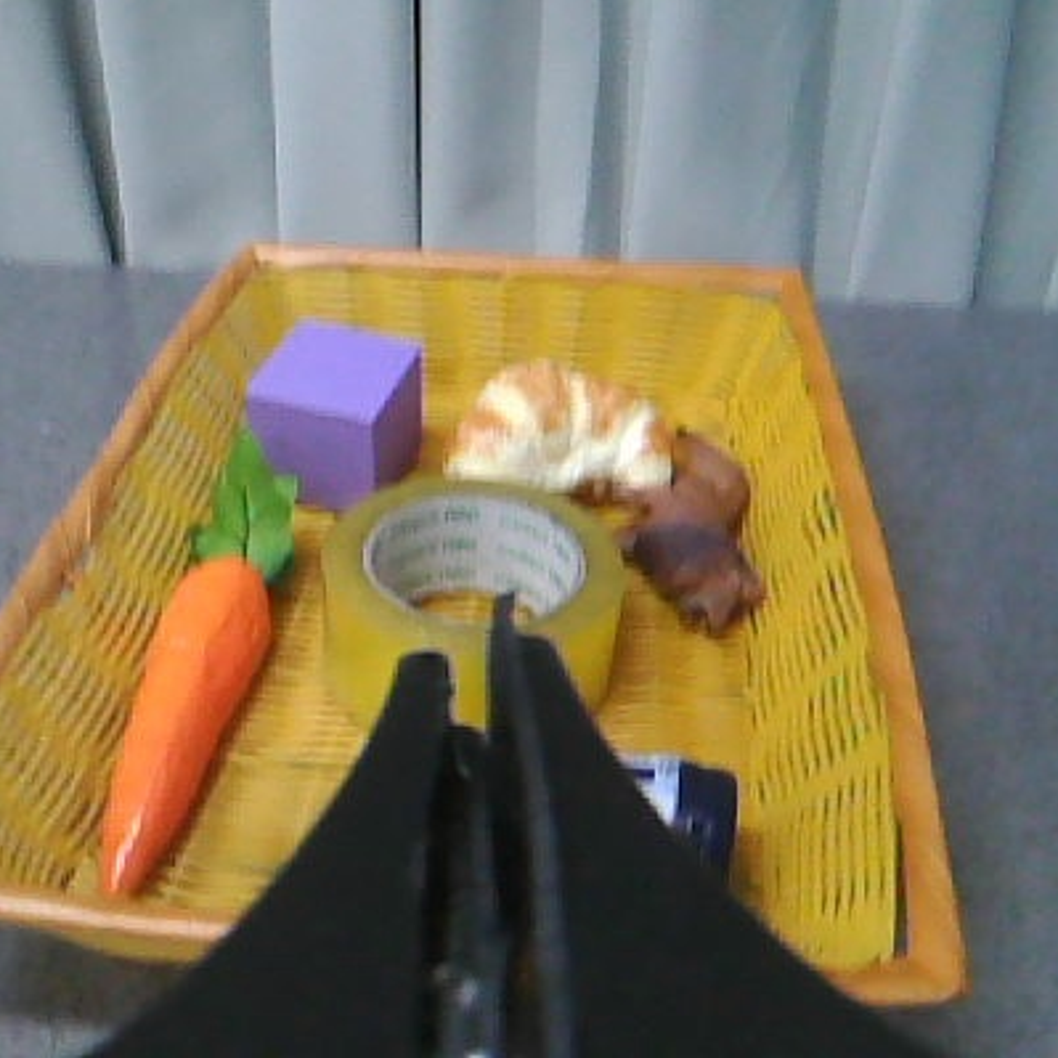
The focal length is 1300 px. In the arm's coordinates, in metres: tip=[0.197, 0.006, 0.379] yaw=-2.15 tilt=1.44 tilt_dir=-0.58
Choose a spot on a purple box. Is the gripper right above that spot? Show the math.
Purple box: pixel (335, 409)
Where the gripper would land: below the image
Offset right in the image ≈ -0.060 m
Offset up in the image ≈ 0.382 m
Image right, in the arm's axes = (cos(yaw), sin(yaw)) = (cos(-2.15), sin(-2.15)) = (-0.547, -0.837)
Image up, in the arm's axes = (-sin(yaw), cos(yaw)) = (0.837, -0.547)
Move = offset right × image right + offset up × image up = -0.060 × (-0.547, -0.837) + 0.382 × (0.837, -0.547) = (0.353, -0.159) m
Target = tip + move = (0.197, 0.006) + (0.353, -0.159) = (0.550, -0.153) m
Distance to move = √(0.353² + (-0.159)²) = 0.387 m
Lined up (within 0.02 m)? 0.387 ≥ 0.02, so no
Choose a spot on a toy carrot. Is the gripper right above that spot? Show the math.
Toy carrot: pixel (186, 701)
Where the gripper would land: below the image
Offset right in the image ≈ -0.102 m
Offset up in the image ≈ 0.252 m
Image right, in the arm's axes = (cos(yaw), sin(yaw)) = (cos(-2.15), sin(-2.15)) = (-0.547, -0.837)
Image up, in the arm's axes = (-sin(yaw), cos(yaw)) = (0.837, -0.547)
Move = offset right × image right + offset up × image up = -0.102 × (-0.547, -0.837) + 0.252 × (0.837, -0.547) = (0.267, -0.052) m
Target = tip + move = (0.197, 0.006) + (0.267, -0.052) = (0.464, -0.046) m
Distance to move = √(0.267² + (-0.052)²) = 0.272 m
Lined up (within 0.02 m)? 0.272 ≥ 0.02, so no
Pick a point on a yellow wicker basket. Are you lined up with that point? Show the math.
Yellow wicker basket: pixel (14, 661)
Where the gripper would land: below the image
Offset right in the image ≈ -0.154 m
Offset up in the image ≈ 0.246 m
Image right, in the arm's axes = (cos(yaw), sin(yaw)) = (cos(-2.15), sin(-2.15)) = (-0.547, -0.837)
Image up, in the arm's axes = (-sin(yaw), cos(yaw)) = (0.837, -0.547)
Move = offset right × image right + offset up × image up = -0.154 × (-0.547, -0.837) + 0.246 × (0.837, -0.547) = (0.290, -0.006) m
Target = tip + move = (0.197, 0.006) + (0.290, -0.006) = (0.487, 0.000) m
Distance to move = √(0.290² + (-0.006)²) = 0.290 m
Lined up (within 0.02 m)? 0.290 ≥ 0.02, so no
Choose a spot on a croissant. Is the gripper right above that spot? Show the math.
Croissant: pixel (558, 430)
Where the gripper would land: below the image
Offset right in the image ≈ 0.033 m
Offset up in the image ≈ 0.396 m
Image right, in the arm's axes = (cos(yaw), sin(yaw)) = (cos(-2.15), sin(-2.15)) = (-0.547, -0.837)
Image up, in the arm's axes = (-sin(yaw), cos(yaw)) = (0.837, -0.547)
Move = offset right × image right + offset up × image up = 0.033 × (-0.547, -0.837) + 0.396 × (0.837, -0.547) = (0.313, -0.244) m
Target = tip + move = (0.197, 0.006) + (0.313, -0.244) = (0.510, -0.238) m
Distance to move = √(0.313² + (-0.244)²) = 0.397 m
Lined up (within 0.02 m)? 0.397 ≥ 0.02, so no
